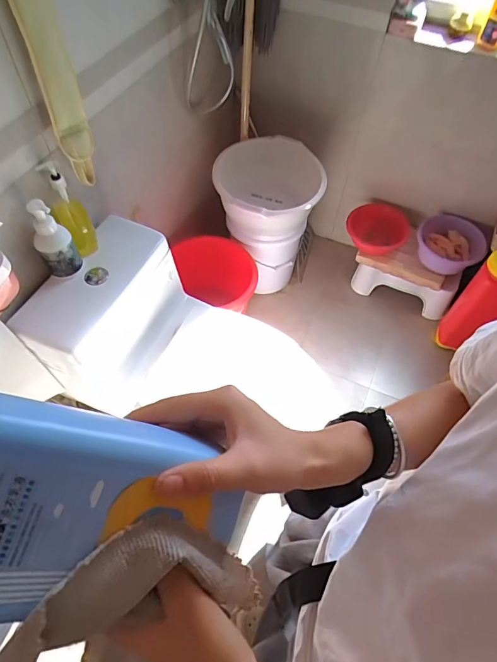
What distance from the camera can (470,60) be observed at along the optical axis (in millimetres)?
1394

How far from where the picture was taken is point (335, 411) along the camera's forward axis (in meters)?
1.632

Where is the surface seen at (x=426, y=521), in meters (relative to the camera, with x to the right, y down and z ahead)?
(0.110, 0.118, 0.262)

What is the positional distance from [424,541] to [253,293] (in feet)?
5.368

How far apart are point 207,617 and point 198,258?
1.542m

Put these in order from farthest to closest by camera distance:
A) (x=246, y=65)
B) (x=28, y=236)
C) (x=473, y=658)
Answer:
(x=246, y=65)
(x=28, y=236)
(x=473, y=658)

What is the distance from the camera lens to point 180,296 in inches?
51.12

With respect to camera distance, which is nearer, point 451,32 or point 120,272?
point 120,272

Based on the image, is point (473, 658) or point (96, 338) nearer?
point (473, 658)

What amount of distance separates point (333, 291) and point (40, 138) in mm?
1433

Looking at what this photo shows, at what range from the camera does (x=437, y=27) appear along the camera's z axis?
173.6 centimetres

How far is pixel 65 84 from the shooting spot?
2.772 ft

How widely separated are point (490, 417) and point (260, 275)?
153.5 centimetres

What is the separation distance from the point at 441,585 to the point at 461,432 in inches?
3.79

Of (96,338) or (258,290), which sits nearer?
(96,338)

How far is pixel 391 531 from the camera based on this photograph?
0.289 metres

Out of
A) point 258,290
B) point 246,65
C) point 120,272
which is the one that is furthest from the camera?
point 258,290

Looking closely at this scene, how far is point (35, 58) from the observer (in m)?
0.790

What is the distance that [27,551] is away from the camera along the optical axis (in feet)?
0.628

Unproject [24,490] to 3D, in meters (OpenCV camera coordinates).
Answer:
(-0.099, 0.071, 0.187)

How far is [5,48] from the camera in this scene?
2.493 ft

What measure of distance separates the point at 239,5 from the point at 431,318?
1.385m

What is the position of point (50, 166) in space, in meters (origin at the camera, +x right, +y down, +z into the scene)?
(-0.435, -0.360, 0.930)
